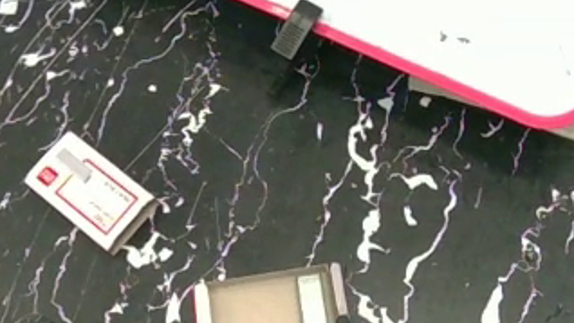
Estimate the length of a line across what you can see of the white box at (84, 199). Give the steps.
Physical size ≈ 3.6 cm
Edge pixels: (69, 218), (112, 167)
Apparent size = √((112 − 69)² + (218 − 167)²) = 67 px
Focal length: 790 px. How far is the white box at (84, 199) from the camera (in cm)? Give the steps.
Distance = focal length × physical size ÷ apparent size = 790 × 3.6 ÷ 67 = 42.4 cm
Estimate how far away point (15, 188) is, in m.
0.451
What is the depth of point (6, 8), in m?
0.499
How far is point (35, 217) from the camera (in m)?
0.442
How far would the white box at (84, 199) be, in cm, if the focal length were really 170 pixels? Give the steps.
Distance = focal length × physical size ÷ apparent size = 170 × 3.6 ÷ 67 = 9.1 cm
